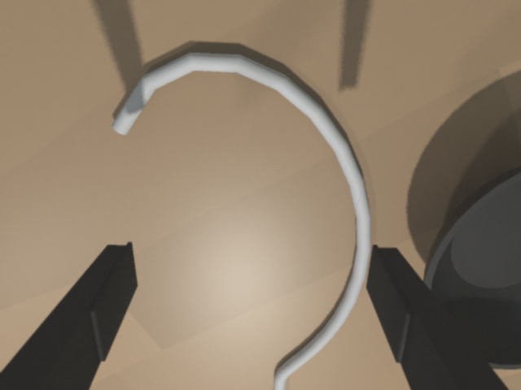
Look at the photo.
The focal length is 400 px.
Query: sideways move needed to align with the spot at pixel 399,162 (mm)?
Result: 61 mm right.
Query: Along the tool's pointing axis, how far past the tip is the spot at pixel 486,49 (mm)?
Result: 59 mm.
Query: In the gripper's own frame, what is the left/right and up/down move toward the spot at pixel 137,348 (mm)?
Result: 59 mm left; 86 mm down.
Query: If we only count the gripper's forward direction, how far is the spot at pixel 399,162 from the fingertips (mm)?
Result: 58 mm.
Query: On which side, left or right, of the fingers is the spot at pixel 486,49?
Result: Right.
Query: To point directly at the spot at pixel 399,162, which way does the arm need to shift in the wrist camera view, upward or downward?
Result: Up.
